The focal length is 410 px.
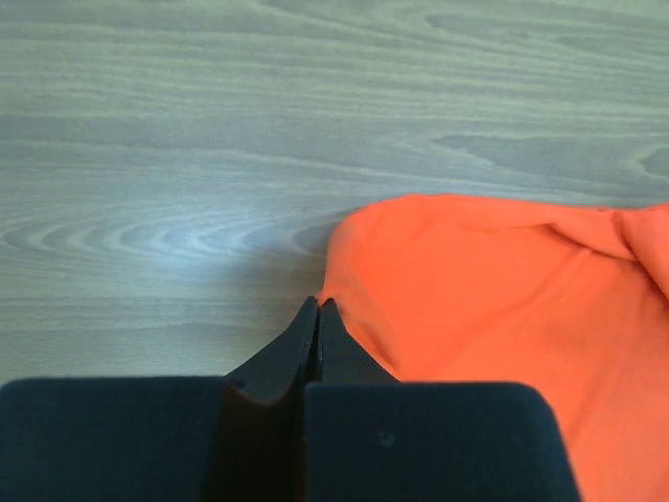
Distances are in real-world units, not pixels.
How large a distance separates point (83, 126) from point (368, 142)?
18.9cm

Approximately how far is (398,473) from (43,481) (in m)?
0.025

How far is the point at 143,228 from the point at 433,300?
20.4cm

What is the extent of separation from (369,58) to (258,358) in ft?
0.886

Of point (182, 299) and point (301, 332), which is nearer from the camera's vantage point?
point (301, 332)

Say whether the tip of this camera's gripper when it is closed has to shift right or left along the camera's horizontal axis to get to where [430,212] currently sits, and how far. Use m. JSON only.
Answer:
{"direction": "right", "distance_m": 0.072}

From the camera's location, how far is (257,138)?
0.281 m

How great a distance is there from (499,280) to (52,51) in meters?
0.340

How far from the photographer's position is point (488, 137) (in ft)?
1.038

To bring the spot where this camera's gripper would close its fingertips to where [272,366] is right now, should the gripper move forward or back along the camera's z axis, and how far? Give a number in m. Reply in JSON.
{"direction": "back", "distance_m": 0.065}

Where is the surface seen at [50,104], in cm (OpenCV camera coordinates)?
(-18.1, -9.6, 25.5)

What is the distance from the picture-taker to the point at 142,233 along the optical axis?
0.264 metres

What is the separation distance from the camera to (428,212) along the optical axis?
29.4 centimetres

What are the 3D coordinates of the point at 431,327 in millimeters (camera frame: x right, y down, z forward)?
(67, 51, 295)

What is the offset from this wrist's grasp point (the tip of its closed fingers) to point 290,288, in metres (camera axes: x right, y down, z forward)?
(-0.027, 0.005, 0.134)

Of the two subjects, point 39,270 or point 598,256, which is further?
point 598,256

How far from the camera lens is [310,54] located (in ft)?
0.949

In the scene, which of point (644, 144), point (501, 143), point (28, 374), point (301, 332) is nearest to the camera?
point (301, 332)

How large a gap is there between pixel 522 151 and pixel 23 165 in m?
0.350

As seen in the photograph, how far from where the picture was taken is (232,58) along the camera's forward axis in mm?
278

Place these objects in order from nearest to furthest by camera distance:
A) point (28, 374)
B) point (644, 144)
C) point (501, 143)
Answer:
point (28, 374) → point (501, 143) → point (644, 144)

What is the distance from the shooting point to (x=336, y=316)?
0.404 ft

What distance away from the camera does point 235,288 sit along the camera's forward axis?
0.276 meters

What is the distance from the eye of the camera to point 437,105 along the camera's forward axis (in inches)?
12.13

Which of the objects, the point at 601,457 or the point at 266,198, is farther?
the point at 601,457

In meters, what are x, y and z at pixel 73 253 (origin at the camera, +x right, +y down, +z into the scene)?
(-0.167, -0.002, 0.256)

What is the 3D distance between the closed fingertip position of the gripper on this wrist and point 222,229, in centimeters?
14.8
